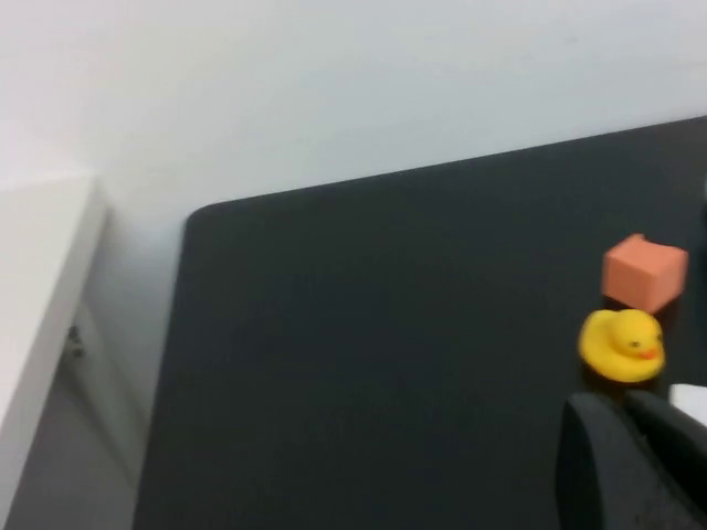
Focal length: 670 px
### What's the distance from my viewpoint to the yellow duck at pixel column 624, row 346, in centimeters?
44.8

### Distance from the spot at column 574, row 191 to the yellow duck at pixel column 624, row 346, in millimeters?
264

